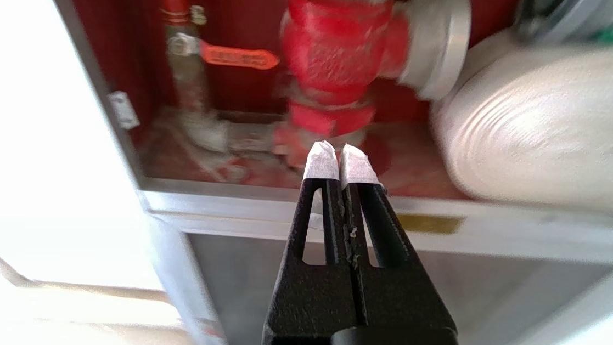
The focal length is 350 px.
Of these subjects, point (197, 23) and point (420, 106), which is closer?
point (197, 23)

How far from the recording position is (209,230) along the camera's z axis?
437 mm

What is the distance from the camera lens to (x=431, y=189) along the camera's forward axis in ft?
1.366

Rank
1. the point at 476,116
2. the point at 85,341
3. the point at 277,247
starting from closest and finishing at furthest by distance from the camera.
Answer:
1. the point at 476,116
2. the point at 277,247
3. the point at 85,341

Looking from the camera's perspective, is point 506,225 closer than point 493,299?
Yes

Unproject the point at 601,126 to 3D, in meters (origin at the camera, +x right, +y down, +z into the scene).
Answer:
(0.270, -0.042, 0.323)

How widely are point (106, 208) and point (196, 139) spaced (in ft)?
1.652

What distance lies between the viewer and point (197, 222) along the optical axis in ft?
1.410

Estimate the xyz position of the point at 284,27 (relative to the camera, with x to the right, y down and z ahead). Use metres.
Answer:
(-0.020, -0.131, 0.322)

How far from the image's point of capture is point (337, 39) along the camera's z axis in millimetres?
295

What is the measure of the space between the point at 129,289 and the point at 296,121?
986 millimetres

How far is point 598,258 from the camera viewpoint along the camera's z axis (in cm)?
42.0

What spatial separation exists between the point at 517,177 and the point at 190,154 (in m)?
0.379

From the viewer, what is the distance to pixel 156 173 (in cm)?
42.8

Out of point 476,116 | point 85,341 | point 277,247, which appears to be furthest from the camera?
point 85,341

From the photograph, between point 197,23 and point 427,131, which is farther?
point 427,131

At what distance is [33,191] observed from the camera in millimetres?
774

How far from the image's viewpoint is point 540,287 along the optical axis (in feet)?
1.593

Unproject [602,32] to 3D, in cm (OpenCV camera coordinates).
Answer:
(24.5, -11.6, 29.2)

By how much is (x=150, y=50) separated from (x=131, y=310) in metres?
0.982

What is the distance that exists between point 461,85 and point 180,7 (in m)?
0.285

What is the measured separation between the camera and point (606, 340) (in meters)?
0.522

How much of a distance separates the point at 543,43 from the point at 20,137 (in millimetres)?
817
